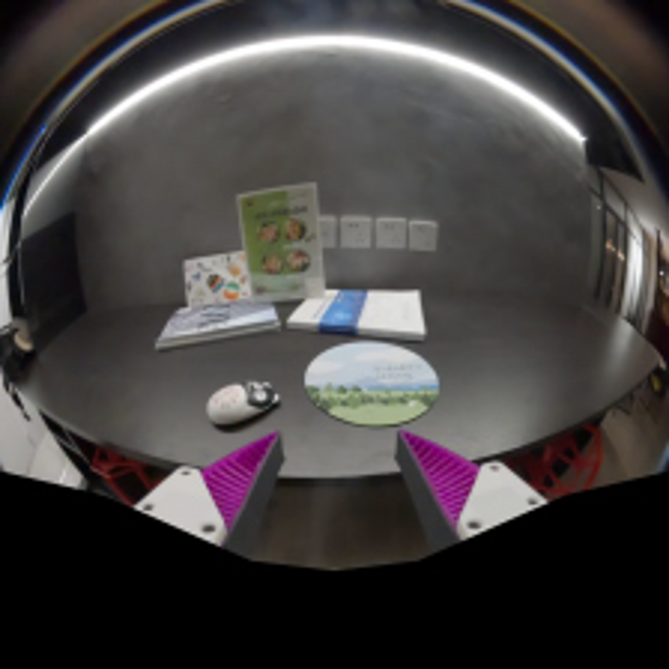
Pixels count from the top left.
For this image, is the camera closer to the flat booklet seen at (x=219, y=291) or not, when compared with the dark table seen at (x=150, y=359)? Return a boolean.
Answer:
False
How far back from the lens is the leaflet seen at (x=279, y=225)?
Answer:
630 millimeters.
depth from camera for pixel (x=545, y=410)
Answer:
306 millimeters.
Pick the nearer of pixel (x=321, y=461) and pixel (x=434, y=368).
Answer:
Pixel (x=321, y=461).
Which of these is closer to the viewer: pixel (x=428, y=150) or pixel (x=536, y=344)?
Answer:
Pixel (x=536, y=344).
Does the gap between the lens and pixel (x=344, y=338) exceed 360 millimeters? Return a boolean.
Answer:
True
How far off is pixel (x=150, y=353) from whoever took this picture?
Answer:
484 millimeters.
